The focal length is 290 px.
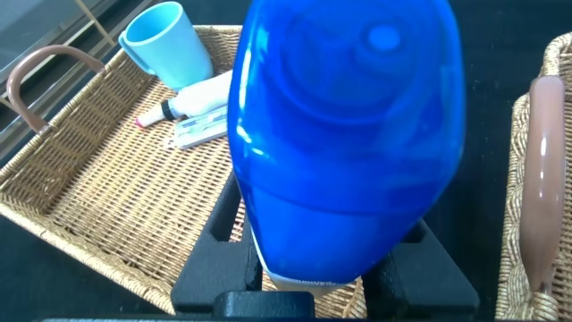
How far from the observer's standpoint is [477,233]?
23.0 centimetres

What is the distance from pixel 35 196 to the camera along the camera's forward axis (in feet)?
1.123

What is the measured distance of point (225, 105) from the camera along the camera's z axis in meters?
0.355

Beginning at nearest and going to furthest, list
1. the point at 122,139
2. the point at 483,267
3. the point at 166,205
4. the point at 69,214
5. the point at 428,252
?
the point at 428,252 < the point at 483,267 < the point at 166,205 < the point at 69,214 < the point at 122,139

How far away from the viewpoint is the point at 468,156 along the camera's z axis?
269 mm

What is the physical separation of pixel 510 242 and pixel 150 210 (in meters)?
0.329

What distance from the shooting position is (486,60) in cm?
32.5

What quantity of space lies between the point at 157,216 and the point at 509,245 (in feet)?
1.034

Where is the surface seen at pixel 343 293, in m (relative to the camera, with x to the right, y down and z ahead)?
(0.046, 0.100, 0.223)

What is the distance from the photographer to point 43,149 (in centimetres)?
34.3

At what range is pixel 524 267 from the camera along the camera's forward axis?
5.91 inches

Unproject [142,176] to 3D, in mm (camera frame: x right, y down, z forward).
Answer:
(-170, 15, 347)

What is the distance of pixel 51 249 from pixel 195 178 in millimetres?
187

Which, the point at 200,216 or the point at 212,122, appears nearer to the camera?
the point at 200,216

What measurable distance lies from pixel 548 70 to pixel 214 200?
308 millimetres

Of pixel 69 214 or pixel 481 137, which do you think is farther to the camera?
pixel 69 214

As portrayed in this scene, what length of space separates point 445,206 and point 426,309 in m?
0.206

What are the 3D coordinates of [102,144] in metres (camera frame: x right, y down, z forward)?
(-0.253, -0.027, 0.401)

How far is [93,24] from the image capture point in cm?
182.5

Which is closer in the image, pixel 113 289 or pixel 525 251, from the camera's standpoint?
pixel 525 251

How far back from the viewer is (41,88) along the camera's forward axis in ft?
5.858

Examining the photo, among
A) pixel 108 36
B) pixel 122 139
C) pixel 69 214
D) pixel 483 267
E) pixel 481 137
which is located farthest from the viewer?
pixel 108 36

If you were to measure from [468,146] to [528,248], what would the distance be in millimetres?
160
